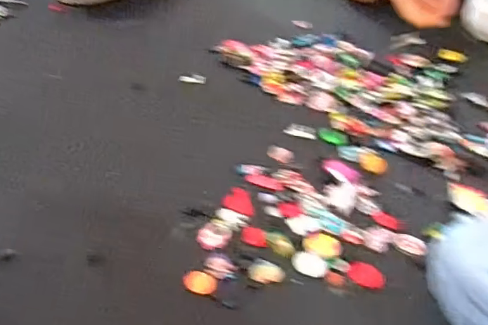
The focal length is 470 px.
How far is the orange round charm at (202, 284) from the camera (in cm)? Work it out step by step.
Edges: (182, 282), (217, 282)
Real size ≈ 3.3 cm
Apparent size = 217 - 182 = 35 px
Distance = focal length × real size / apparent size = 470 × 3.3 / 35 = 44.3 cm
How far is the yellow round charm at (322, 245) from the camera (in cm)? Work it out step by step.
Edges: (303, 238), (341, 252)
Real size ≈ 4.0 cm
Apparent size = √((341 - 303)² + (252 - 238)²) = 40 px
Distance = focal length × real size / apparent size = 470 × 4.0 / 40 = 47.0 cm
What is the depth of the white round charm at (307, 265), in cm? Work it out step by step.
Edges: (291, 259), (327, 270)
Real size ≈ 3.7 cm
Apparent size = √((327 - 291)² + (270 - 259)²) = 38 px
Distance = focal length × real size / apparent size = 470 × 3.7 / 38 = 45.8 cm
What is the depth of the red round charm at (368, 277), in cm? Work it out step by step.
Edges: (348, 269), (385, 284)
Real size ≈ 3.7 cm
Apparent size = √((385 - 348)² + (284 - 269)²) = 40 px
Distance = focal length × real size / apparent size = 470 × 3.7 / 40 = 43.5 cm
